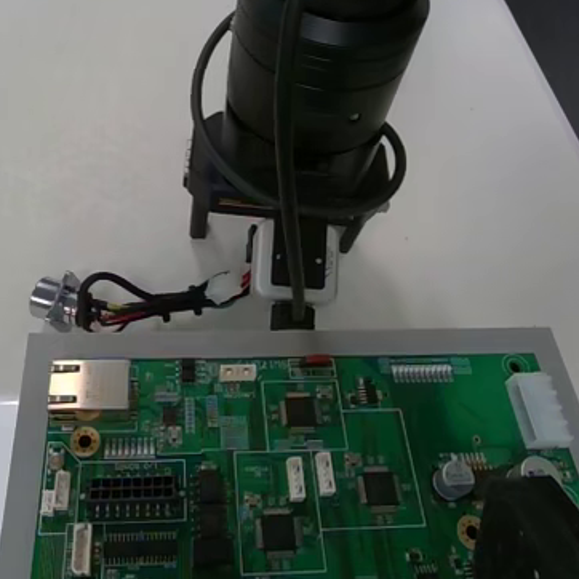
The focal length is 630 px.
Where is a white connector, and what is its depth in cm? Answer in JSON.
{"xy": [538, 408], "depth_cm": 20.6}
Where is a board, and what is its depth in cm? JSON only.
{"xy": [227, 547], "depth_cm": 18.1}
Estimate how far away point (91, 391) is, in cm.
19.3
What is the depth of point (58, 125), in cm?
48.5
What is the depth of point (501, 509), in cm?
10.0
